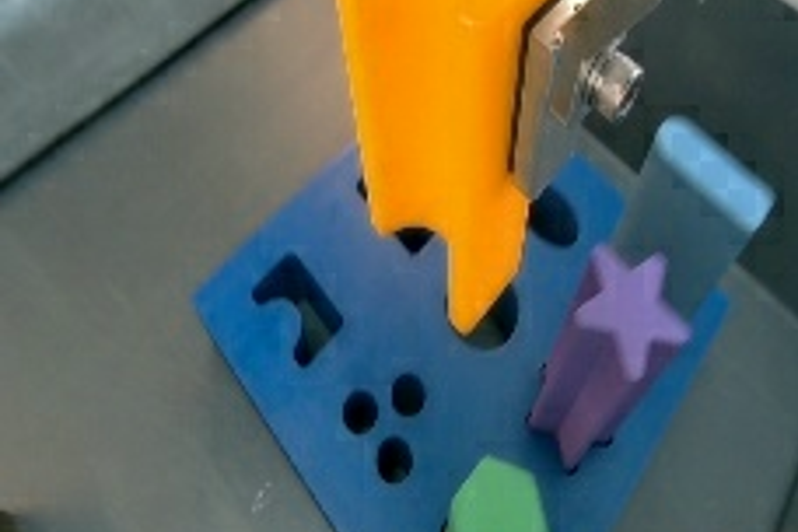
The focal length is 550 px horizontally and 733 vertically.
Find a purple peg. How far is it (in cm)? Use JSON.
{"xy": [621, 334], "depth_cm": 20.7}
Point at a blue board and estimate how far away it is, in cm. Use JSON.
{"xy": [383, 477], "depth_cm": 30.2}
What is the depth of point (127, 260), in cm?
37.6
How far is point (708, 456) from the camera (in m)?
0.337
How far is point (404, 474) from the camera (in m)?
0.307
